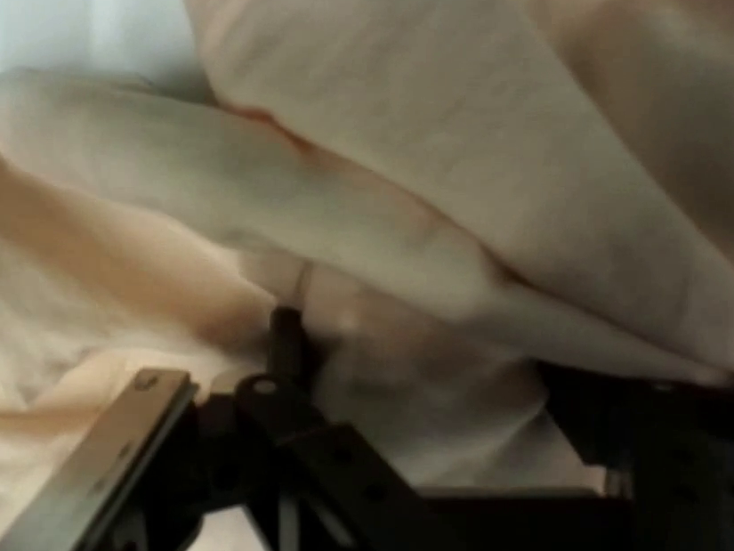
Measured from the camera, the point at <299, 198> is 135 mm away.
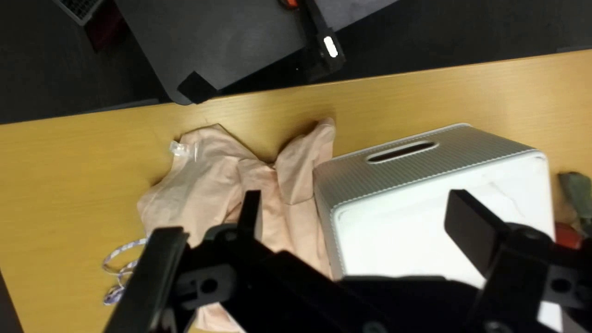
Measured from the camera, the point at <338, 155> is 541 mm away.
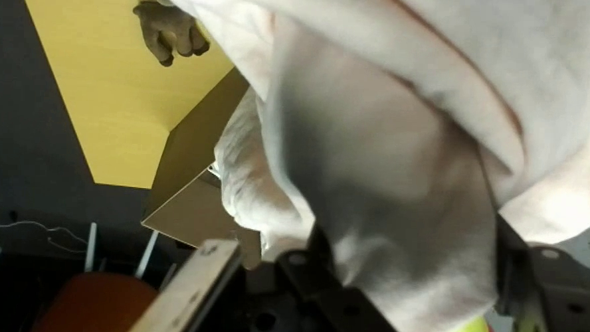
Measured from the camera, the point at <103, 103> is 1147 mm away.
